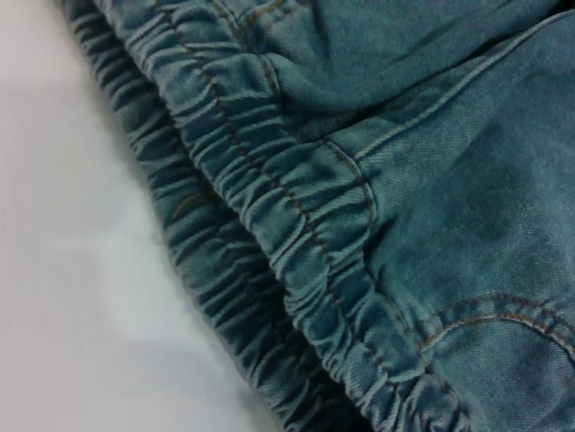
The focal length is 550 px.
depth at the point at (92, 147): 19 centimeters.
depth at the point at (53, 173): 18 centimeters.
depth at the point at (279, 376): 18 centimeters.
